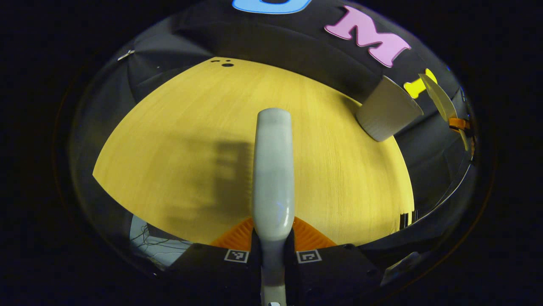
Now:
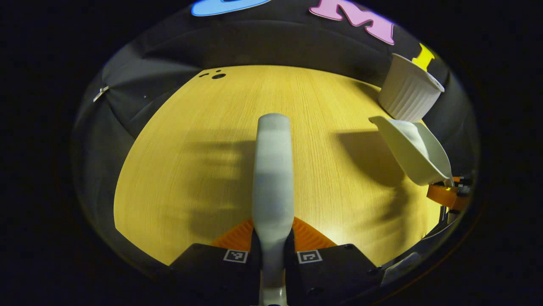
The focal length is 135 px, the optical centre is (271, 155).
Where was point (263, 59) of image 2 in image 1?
[267, 59]
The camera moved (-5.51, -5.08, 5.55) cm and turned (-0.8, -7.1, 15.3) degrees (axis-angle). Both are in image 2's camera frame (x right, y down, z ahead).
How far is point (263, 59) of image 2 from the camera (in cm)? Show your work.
Same point in image 1: (267, 59)
Lens distortion: too large to triangulate
Estimated depth ≈ 36.2 cm
